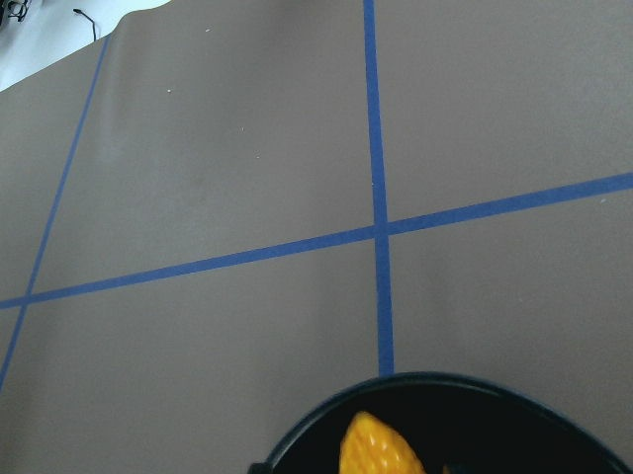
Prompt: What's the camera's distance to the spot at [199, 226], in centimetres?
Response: 40.8 centimetres.

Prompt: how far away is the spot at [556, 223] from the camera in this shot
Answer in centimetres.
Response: 26.6 centimetres.

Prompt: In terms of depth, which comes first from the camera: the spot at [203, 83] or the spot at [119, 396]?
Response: The spot at [119, 396].

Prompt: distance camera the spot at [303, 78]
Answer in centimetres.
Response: 41.7 centimetres.

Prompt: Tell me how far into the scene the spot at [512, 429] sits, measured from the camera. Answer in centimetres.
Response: 20.1 centimetres.

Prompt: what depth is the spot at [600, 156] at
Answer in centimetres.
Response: 26.8 centimetres.

